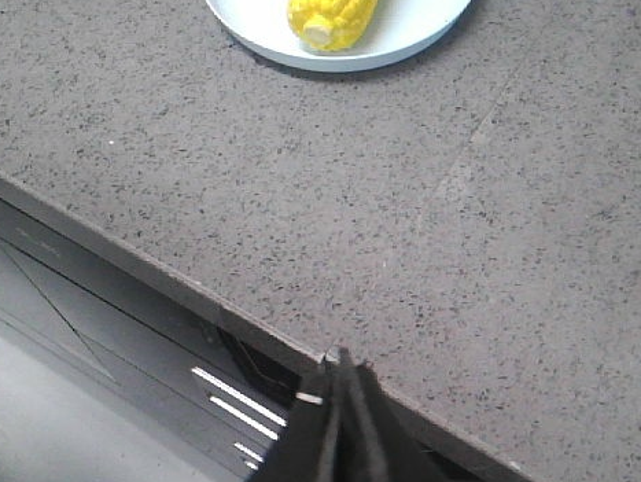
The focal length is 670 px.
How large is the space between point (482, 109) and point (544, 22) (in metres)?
0.087

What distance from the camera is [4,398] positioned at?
1.223m

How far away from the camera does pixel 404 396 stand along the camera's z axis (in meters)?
0.309

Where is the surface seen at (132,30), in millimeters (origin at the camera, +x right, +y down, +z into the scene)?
(-123, -137, 445)

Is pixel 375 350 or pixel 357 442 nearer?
pixel 357 442

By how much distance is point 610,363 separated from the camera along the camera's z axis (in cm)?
31.2

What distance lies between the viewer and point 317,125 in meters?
0.396

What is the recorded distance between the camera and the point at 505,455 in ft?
0.961

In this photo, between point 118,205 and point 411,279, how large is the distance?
164 mm

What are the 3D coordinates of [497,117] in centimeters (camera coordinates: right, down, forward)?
(10.3, -7.2, 39.3)

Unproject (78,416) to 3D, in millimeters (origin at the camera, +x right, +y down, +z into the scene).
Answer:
(-423, 308, 1198)

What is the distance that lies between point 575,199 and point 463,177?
60 mm

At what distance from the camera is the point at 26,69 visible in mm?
430

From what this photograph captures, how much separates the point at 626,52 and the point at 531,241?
0.156 meters

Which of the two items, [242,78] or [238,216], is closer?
[238,216]

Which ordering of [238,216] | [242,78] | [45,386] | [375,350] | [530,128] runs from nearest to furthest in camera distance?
[375,350], [238,216], [530,128], [242,78], [45,386]

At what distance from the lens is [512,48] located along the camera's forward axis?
42.2 cm

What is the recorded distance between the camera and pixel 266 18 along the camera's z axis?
441 millimetres

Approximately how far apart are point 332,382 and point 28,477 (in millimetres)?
1209

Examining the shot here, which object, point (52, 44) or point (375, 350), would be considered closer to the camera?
point (375, 350)

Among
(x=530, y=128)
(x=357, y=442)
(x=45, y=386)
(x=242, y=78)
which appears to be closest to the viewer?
(x=357, y=442)

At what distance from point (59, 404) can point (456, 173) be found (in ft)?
3.438

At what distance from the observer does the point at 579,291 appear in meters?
0.332
